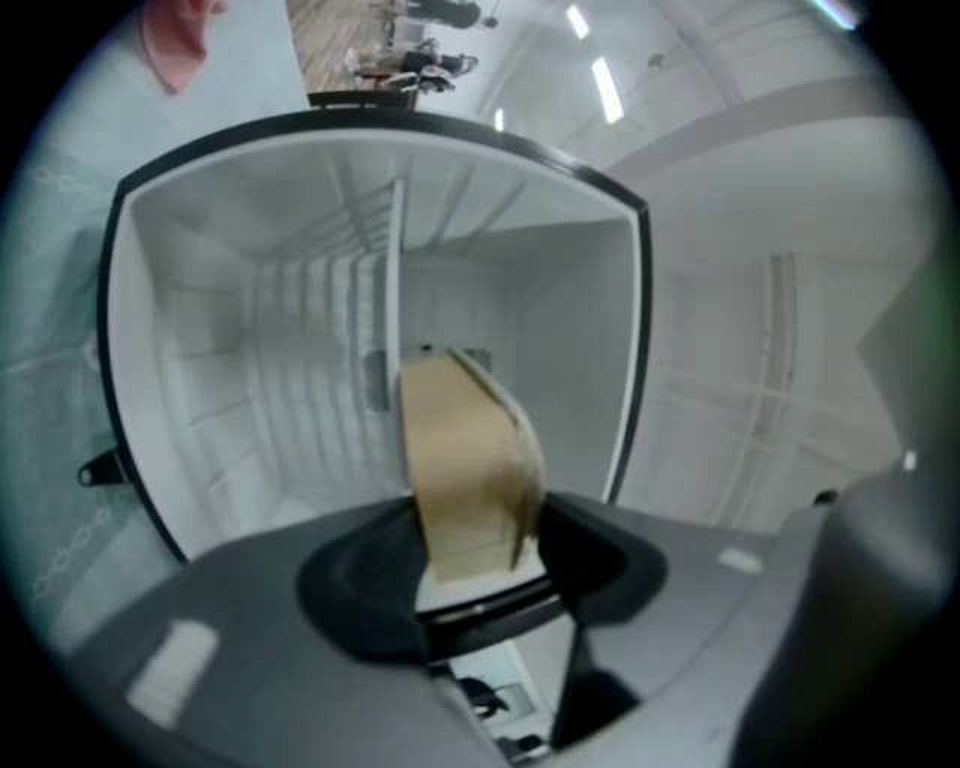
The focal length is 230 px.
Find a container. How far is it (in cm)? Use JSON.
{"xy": [465, 482], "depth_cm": 7.6}
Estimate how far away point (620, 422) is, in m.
0.191
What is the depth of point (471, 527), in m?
0.079
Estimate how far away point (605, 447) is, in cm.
20.7
